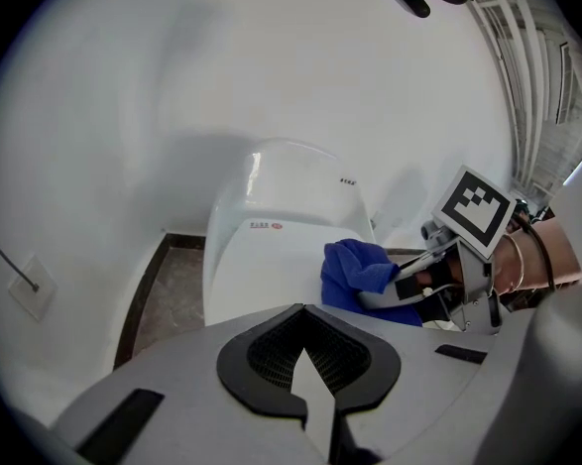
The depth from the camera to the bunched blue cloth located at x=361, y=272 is 14.2 cm.
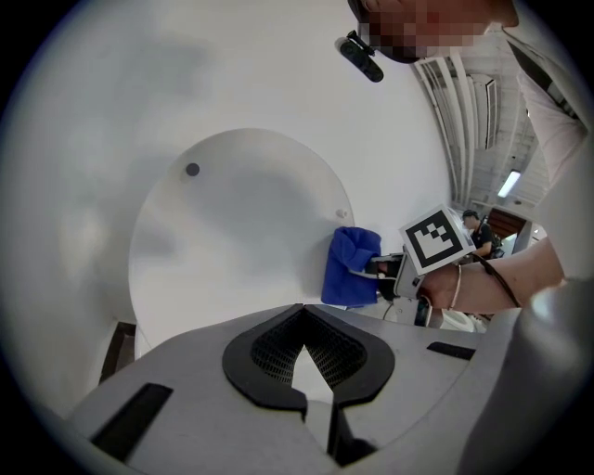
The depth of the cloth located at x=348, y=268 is 23.8 cm.
